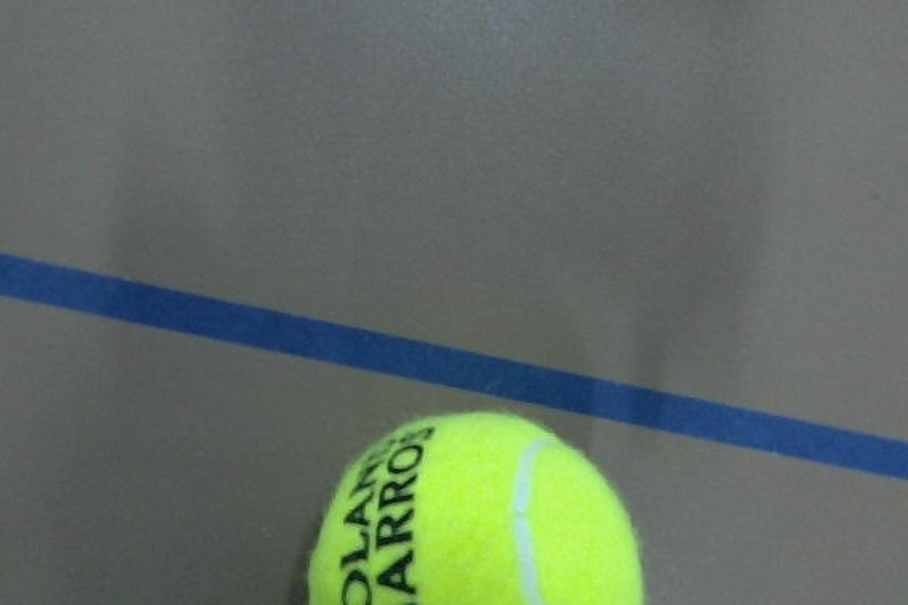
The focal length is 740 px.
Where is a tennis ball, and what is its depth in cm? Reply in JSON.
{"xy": [469, 517], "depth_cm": 13.4}
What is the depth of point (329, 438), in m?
0.187
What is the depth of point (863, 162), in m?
0.196
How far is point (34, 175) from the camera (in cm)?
17.9
